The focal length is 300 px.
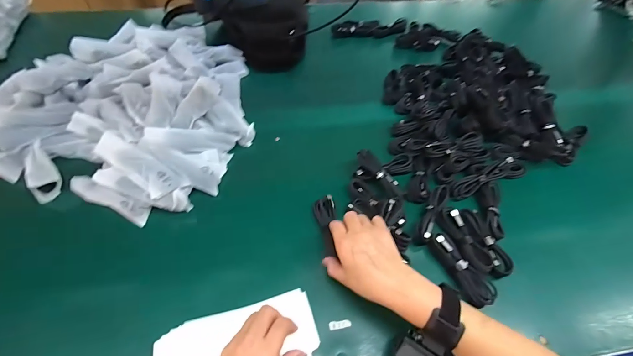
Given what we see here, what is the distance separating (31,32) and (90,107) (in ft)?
1.670

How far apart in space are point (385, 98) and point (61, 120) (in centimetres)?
68.0

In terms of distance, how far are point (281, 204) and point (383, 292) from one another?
12.73 inches

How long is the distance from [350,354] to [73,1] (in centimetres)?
236.4

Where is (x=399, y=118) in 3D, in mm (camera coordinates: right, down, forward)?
(174, -124, 621)

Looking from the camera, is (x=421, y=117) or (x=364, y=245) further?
(x=421, y=117)

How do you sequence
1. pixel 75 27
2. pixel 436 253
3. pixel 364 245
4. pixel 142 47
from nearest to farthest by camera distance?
pixel 364 245, pixel 436 253, pixel 142 47, pixel 75 27

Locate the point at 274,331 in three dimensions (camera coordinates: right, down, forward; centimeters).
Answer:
(-4.6, 16.8, 32.5)

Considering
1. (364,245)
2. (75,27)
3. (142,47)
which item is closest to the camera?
(364,245)

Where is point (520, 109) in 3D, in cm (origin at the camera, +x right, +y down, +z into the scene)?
(41.8, -14.1, 60.8)

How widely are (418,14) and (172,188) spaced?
2.374 metres

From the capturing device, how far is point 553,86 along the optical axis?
3.979ft

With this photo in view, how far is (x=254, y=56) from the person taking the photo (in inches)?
28.56

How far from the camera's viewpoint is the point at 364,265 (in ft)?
1.206

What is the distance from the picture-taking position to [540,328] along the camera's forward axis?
0.842 metres

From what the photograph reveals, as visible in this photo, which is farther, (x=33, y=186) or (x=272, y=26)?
(x=272, y=26)

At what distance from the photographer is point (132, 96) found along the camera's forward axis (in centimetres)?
58.5

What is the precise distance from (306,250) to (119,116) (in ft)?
1.461

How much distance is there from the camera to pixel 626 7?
1121mm

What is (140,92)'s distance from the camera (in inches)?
23.18

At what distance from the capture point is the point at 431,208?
1.577 ft

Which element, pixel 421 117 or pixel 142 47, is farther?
pixel 142 47

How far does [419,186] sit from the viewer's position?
0.517 meters
